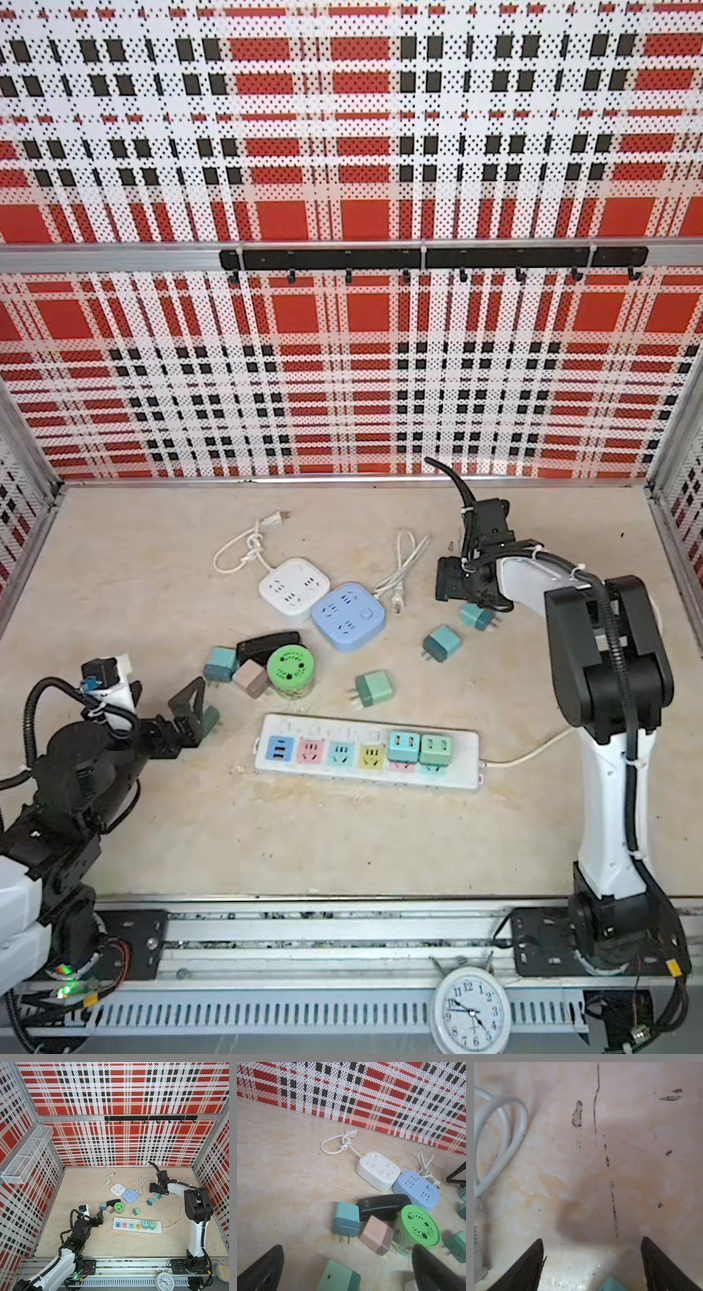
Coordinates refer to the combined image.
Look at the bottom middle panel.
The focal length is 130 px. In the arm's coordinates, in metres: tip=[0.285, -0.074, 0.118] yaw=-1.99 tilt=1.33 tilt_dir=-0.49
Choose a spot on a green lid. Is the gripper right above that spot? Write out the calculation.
Green lid: pixel (419, 1225)
Going straight down, the gripper lands at: (326, 1284)
Gap right in the picture ≈ 0.138 m
Gap up in the picture ≈ 0.072 m
Picture right, in the arm's axes = (cos(yaw), sin(yaw)) = (cos(-1.99), sin(-1.99)) = (-0.407, -0.913)
Picture up, in the arm's axes = (-sin(yaw), cos(yaw)) = (0.913, -0.407)
Move = gap right * picture right + gap up * picture up = 0.138 * (-0.407, -0.913) + 0.072 * (0.913, -0.407) = (0.010, -0.155) m
Target = tip + move = (0.285, -0.074) + (0.010, -0.155) = (0.295, -0.229) m
Length of the move = sqrt(0.010^2 + (-0.155)^2) = 0.155 m
Lined up (within 0.02 m)? 0.155 >= 0.02, so no
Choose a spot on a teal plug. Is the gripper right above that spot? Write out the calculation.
Teal plug: pixel (345, 1218)
Going straight down, the gripper lands at: (326, 1284)
Gap right in the picture ≈ 0.022 m
Gap up in the picture ≈ 0.081 m
Picture right, in the arm's axes = (cos(yaw), sin(yaw)) = (cos(-1.99), sin(-1.99)) = (-0.407, -0.913)
Picture up, in the arm's axes = (-sin(yaw), cos(yaw)) = (0.913, -0.407)
Move = gap right * picture right + gap up * picture up = 0.022 * (-0.407, -0.913) + 0.081 * (0.913, -0.407) = (0.065, -0.053) m
Target = tip + move = (0.285, -0.074) + (0.065, -0.053) = (0.350, -0.127) m
Length of the move = sqrt(0.065^2 + (-0.053)^2) = 0.084 m
Lined up (within 0.02 m)? 0.084 >= 0.02, so no
